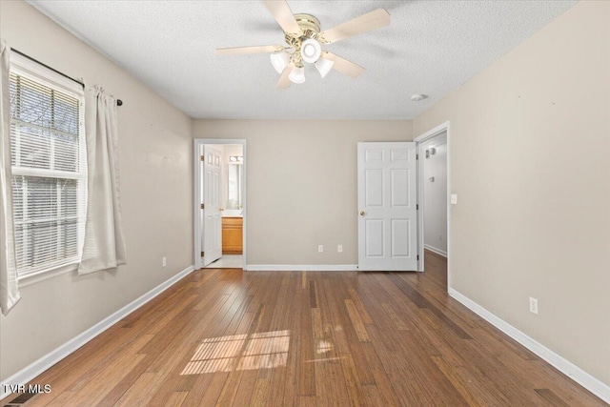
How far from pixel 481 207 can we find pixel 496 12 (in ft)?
5.72

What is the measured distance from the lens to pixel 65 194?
2205 millimetres

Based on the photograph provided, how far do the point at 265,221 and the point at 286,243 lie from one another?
503 millimetres

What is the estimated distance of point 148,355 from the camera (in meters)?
2.16

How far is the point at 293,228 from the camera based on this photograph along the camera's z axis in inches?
184

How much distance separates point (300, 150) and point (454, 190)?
2.37 m

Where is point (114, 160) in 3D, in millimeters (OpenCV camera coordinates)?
(-1766, -398, 2623)

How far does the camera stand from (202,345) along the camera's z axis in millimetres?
2301

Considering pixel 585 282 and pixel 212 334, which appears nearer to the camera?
pixel 585 282

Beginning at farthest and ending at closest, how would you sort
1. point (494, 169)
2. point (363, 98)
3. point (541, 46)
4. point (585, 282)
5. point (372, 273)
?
point (372, 273), point (363, 98), point (494, 169), point (541, 46), point (585, 282)

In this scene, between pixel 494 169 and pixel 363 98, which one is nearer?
pixel 494 169

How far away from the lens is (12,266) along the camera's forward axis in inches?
66.2

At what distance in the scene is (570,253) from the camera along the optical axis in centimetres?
195

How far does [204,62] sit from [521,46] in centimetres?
281

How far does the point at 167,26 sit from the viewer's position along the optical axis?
7.07 ft

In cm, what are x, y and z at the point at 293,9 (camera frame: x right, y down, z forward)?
(-8, -135, 197)

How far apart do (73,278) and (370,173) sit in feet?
12.7

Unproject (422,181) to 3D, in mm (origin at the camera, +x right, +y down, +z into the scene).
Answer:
(1921, -358, 4609)

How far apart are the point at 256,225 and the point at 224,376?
2894 millimetres

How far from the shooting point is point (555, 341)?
6.74 feet

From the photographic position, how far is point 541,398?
5.54ft

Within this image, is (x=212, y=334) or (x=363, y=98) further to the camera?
(x=363, y=98)

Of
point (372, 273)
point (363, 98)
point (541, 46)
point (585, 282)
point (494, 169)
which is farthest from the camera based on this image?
point (372, 273)
